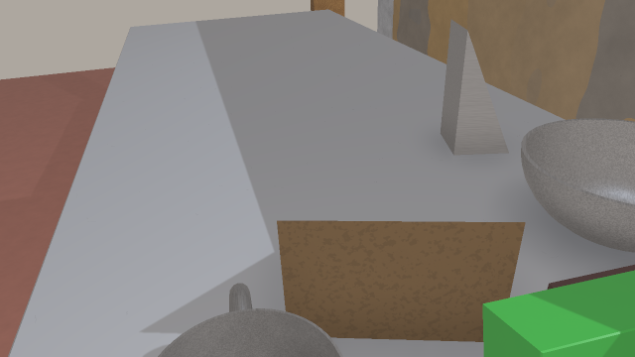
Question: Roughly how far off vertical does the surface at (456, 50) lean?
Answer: 0°

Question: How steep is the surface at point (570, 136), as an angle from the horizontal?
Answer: 73°

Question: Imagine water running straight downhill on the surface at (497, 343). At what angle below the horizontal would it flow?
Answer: 90°

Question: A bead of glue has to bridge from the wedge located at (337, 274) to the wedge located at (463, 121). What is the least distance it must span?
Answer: 139 millimeters

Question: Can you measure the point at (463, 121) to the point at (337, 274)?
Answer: 266 millimeters

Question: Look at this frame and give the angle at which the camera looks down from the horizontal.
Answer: 29°

